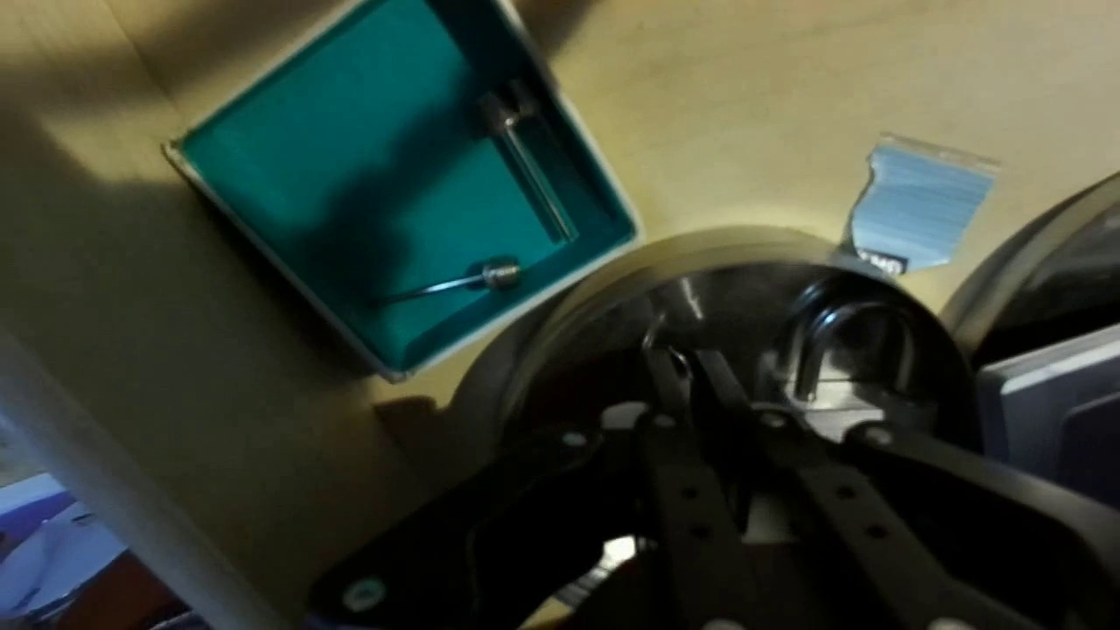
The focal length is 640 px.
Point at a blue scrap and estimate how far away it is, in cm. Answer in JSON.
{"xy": [919, 206], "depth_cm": 15.8}
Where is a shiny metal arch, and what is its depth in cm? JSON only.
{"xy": [810, 366], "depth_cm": 16.5}
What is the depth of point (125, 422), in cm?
9.8
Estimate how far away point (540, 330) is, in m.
0.17
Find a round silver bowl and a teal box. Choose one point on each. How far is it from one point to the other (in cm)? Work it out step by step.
Round silver bowl: at (744, 238), depth ≈ 15.8 cm
Teal box: at (324, 131), depth ≈ 13.9 cm
Difference across the image ≈ 9.8 cm
Depth difference = 15.8 − 13.9 = 1.9 cm
Straight-line distance = √(difference across the image² + depth difference²) = √(9.8² + 1.9²) = 10.0 cm
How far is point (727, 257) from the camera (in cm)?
15.5
